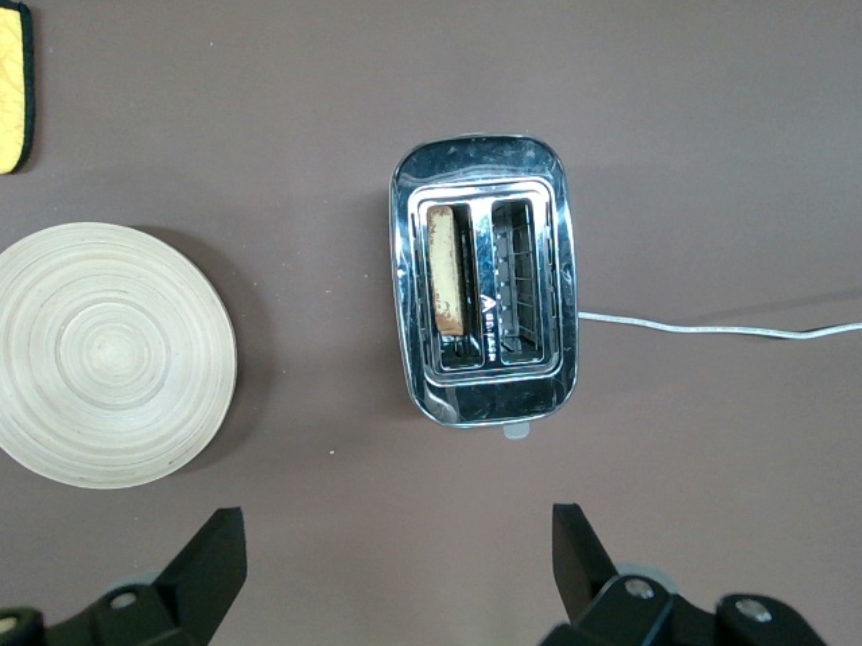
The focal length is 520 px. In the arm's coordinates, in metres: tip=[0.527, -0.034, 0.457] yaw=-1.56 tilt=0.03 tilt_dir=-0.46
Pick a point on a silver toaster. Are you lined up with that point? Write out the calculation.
Silver toaster: at (480, 218)
Spot straight below the gripper: (414, 365)
Offset right in the picture ≈ 0.056 m
Offset up in the picture ≈ 0.122 m
Picture right, in the arm's axes = (cos(yaw), sin(yaw)) = (cos(-1.56), sin(-1.56)) = (0.011, -1.000)
Picture up, in the arm's axes = (-sin(yaw), cos(yaw)) = (1.000, 0.011)
Move = offset right × picture right + offset up × picture up = 0.056 × (0.011, -1.000) + 0.122 × (1.000, 0.011) = (0.123, -0.055) m
Goal = tip + move = (0.527, -0.034) + (0.123, -0.055) = (0.650, -0.089) m
Length of the move = √(0.123² + (-0.055)²) = 0.135 m
Lined up (within 0.02 m)? 0.135 ≥ 0.02, so no
